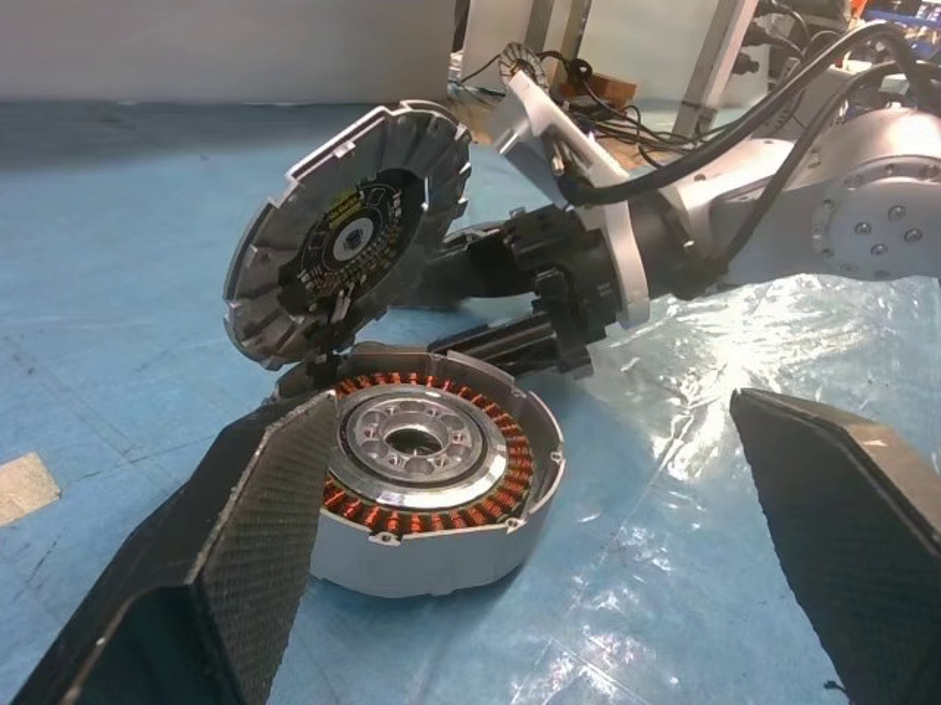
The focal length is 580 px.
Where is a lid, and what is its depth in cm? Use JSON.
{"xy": [331, 250], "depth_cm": 16.6}
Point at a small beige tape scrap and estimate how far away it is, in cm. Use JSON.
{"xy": [27, 485], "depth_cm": 16.8}
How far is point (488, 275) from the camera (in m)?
0.296
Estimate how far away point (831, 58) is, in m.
0.189
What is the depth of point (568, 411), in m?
0.256
